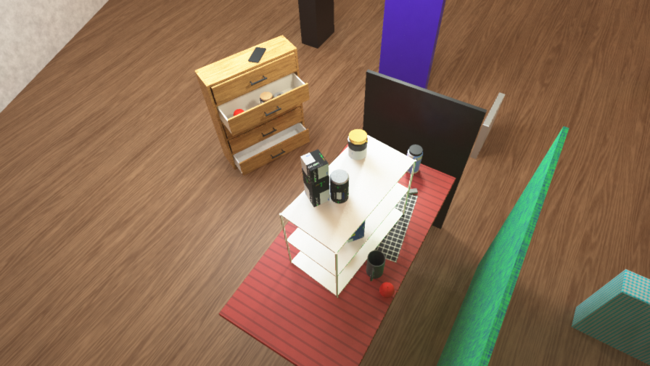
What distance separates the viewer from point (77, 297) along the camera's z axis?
237.8 cm

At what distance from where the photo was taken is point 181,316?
2290mm

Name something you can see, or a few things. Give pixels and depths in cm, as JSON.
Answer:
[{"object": "box", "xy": [315, 177], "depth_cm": 130.8}, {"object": "mug", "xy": [375, 260], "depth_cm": 168.8}, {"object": "jar", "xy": [415, 155], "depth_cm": 188.0}]

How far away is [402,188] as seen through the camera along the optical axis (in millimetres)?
1702

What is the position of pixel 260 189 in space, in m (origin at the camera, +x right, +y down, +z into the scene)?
(-0.453, 0.043, 2.812)

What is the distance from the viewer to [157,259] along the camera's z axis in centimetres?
251.0

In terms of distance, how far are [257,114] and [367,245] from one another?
116.9 cm

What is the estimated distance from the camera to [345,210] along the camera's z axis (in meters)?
1.423

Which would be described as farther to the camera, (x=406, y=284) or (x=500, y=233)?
(x=406, y=284)

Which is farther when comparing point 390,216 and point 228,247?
point 228,247

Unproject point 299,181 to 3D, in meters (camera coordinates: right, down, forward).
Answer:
(-0.182, -0.013, 2.843)

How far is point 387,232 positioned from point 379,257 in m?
0.170

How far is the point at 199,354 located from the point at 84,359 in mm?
622

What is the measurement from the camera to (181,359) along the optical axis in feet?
7.055

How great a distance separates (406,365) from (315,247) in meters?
1.001

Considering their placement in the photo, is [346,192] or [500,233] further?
[500,233]

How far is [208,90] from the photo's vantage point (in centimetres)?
233.8

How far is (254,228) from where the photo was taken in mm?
2623
